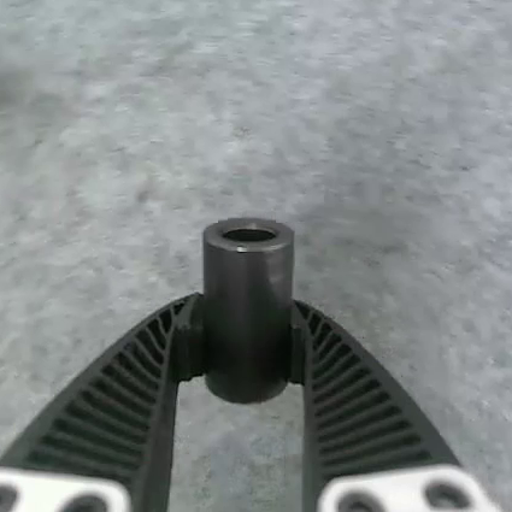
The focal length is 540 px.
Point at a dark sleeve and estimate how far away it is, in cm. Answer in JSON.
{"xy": [248, 276], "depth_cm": 11.7}
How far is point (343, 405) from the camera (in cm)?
9.8
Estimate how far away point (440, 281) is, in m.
0.23
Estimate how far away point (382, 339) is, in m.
0.22
